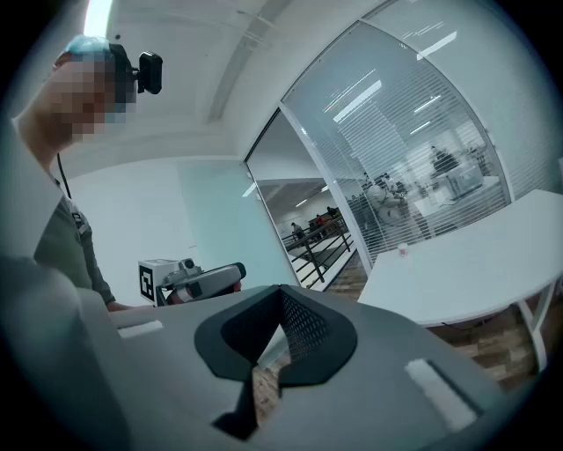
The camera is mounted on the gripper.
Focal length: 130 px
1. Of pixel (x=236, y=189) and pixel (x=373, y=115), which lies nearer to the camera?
Pixel (x=373, y=115).
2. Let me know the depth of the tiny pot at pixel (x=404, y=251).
0.568 m.
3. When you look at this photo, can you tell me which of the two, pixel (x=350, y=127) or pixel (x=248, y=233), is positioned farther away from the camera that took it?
Pixel (x=248, y=233).
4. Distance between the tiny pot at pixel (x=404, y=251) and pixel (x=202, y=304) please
0.880 m.
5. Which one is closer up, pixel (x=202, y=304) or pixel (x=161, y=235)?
Pixel (x=202, y=304).
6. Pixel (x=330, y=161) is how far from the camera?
0.936 m.
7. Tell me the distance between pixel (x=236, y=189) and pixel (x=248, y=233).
0.572 m.
